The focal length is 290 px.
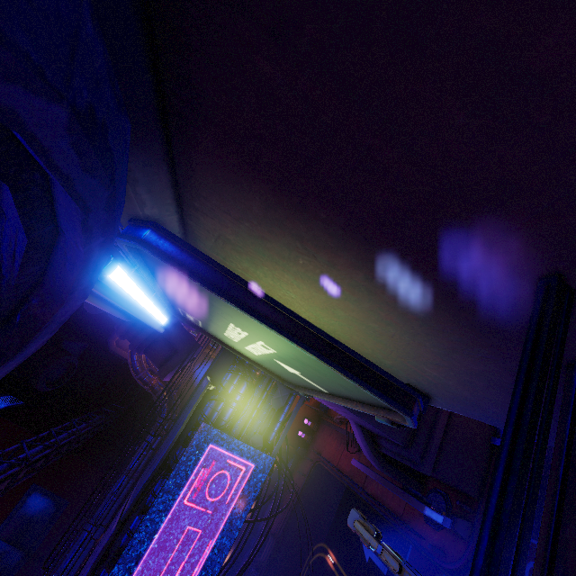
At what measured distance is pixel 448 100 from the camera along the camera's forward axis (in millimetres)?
1394

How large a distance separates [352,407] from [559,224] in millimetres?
5909

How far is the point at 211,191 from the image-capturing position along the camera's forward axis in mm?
3268

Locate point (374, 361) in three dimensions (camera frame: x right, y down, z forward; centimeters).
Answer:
(166, 140, 551)

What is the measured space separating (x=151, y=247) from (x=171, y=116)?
183 centimetres

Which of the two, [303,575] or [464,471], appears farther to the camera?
[303,575]

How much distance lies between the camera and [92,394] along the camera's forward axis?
5434cm

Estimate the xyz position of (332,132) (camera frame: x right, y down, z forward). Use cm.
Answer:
(29, -100, 186)

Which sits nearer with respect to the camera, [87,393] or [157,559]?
[157,559]

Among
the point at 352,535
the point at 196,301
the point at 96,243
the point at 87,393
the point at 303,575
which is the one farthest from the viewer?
the point at 87,393

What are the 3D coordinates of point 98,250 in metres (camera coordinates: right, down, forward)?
(-0.81, -0.16, 1.23)

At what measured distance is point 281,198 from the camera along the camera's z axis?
272 centimetres

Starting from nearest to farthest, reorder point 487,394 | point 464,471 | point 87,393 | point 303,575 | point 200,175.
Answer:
point 200,175 < point 487,394 < point 464,471 < point 303,575 < point 87,393

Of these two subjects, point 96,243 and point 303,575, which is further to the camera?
point 303,575

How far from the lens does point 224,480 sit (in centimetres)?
1281

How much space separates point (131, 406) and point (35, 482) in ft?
53.0

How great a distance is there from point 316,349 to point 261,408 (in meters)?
14.5

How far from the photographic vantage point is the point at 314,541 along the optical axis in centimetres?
2506

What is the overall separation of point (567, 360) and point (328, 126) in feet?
9.51

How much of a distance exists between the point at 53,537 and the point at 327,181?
56.3 meters

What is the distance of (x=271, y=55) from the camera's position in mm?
1646

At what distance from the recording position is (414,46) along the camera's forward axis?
4.23 ft

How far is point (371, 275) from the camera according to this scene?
10.0ft
